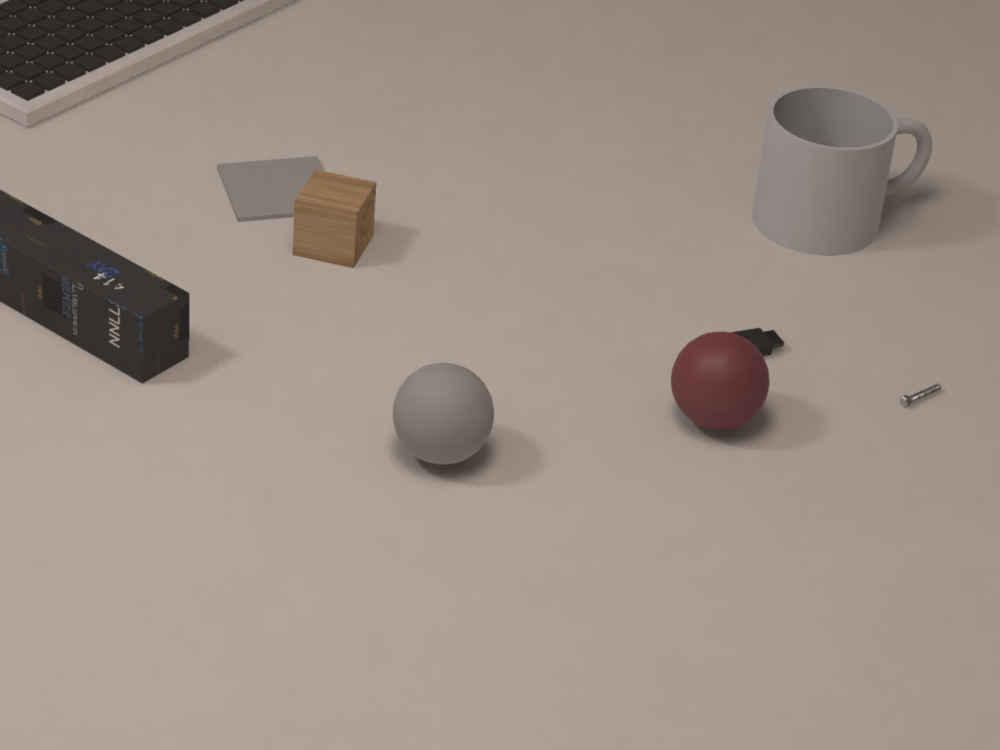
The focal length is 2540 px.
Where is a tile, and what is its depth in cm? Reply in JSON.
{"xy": [266, 186], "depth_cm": 164.9}
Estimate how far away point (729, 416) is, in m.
1.444
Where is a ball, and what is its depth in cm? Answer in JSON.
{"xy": [720, 380], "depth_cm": 143.5}
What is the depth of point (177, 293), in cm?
146.1
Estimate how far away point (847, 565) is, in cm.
137.9
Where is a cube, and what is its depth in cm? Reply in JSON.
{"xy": [334, 218], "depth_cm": 156.6}
